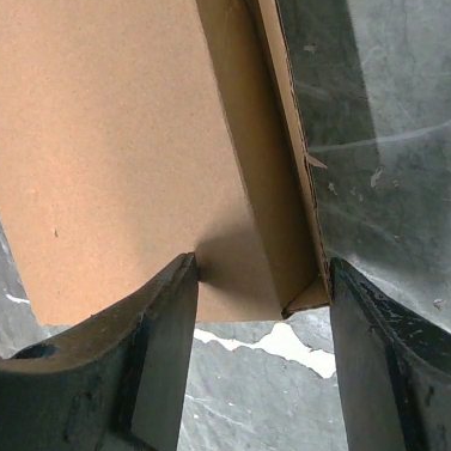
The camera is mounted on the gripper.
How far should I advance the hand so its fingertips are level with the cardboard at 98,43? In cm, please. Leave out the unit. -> 5.0
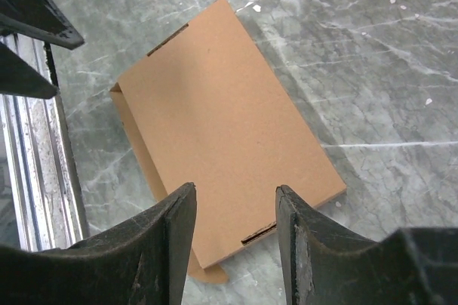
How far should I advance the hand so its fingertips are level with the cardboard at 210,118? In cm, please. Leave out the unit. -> 10.2
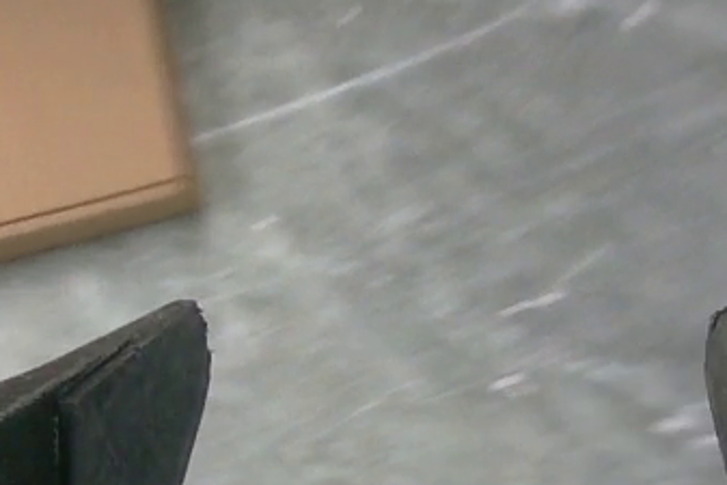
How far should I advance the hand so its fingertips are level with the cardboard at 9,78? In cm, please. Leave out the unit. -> 19.0
